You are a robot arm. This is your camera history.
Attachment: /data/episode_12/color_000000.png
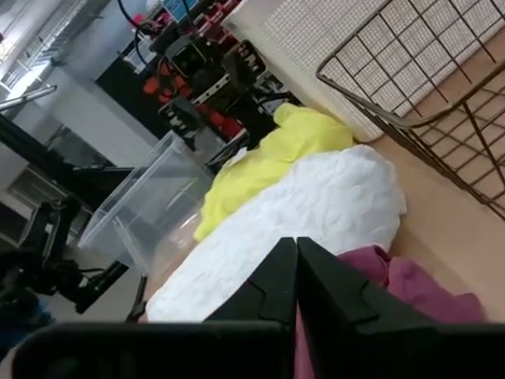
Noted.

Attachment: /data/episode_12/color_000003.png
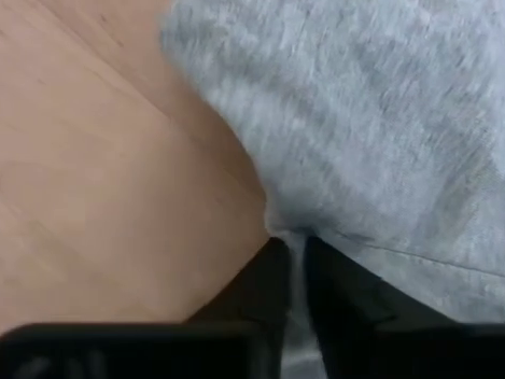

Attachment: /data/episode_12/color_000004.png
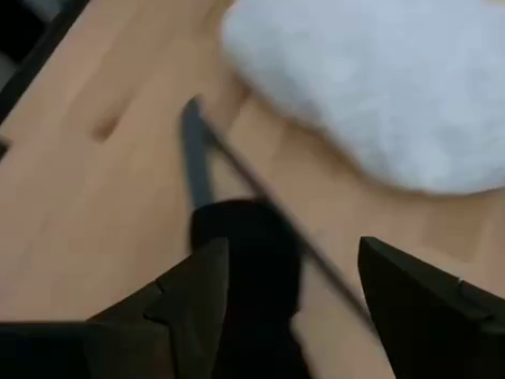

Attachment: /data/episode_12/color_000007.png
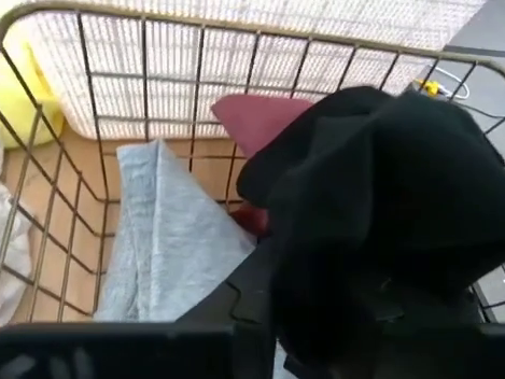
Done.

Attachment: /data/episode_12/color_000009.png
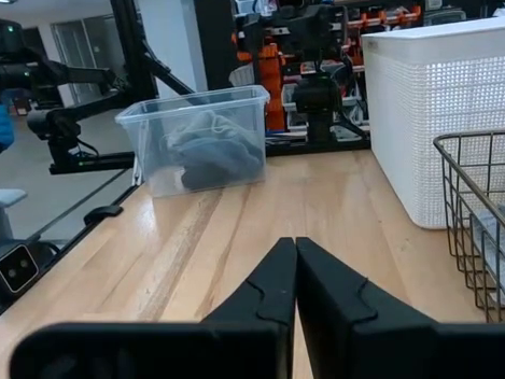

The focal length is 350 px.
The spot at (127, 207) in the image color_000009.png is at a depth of 24.2 inches.
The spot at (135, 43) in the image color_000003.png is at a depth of 3.6 inches.
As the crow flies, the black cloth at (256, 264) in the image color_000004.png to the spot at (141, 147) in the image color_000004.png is 5.7 inches.
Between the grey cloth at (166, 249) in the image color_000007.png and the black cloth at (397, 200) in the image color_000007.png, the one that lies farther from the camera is the grey cloth.
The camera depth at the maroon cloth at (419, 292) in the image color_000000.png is 7.2 inches.
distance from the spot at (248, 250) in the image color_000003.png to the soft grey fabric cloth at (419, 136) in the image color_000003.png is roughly 2.5 inches
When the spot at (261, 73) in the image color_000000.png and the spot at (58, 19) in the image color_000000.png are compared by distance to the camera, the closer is the spot at (261, 73) in the image color_000000.png.
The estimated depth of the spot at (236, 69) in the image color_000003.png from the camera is 3.6 inches.
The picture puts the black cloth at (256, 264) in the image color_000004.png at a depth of 10.8 inches.
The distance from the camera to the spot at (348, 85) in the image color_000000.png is 14.6 inches.
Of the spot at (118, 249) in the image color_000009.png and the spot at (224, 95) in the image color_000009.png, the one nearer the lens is the spot at (118, 249) in the image color_000009.png.
